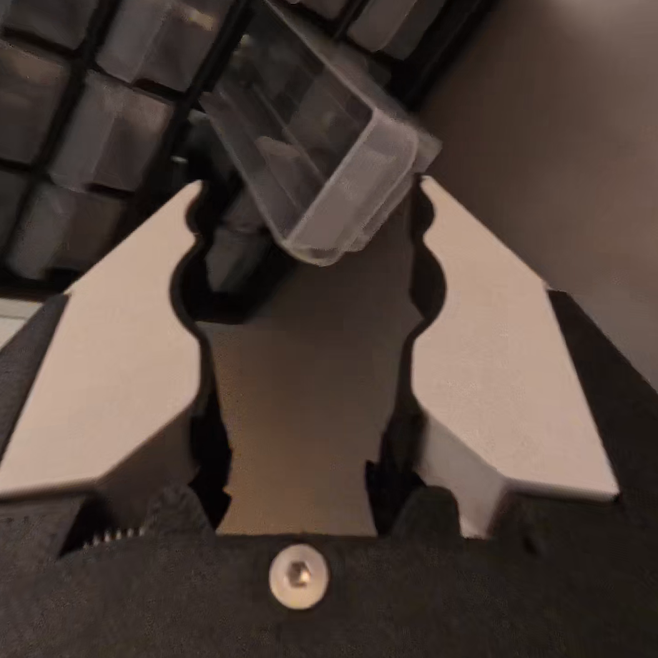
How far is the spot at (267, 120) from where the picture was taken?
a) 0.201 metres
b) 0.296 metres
a
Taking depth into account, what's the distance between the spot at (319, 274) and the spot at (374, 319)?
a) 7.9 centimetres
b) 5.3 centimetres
b
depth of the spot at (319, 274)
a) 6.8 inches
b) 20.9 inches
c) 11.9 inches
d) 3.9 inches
c
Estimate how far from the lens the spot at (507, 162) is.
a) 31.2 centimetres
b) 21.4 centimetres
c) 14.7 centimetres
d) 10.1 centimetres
b
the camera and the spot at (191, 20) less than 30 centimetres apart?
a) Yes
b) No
a
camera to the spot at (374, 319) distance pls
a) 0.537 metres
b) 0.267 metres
b
